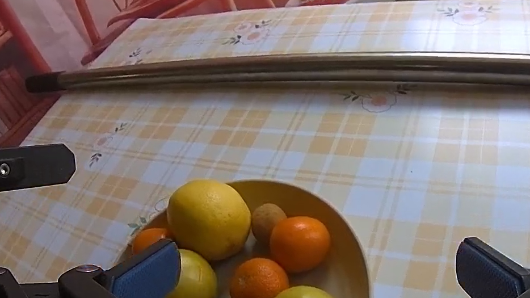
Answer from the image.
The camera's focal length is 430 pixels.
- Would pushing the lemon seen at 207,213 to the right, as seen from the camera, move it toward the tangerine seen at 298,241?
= yes
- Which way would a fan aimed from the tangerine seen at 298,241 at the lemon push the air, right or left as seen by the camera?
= left
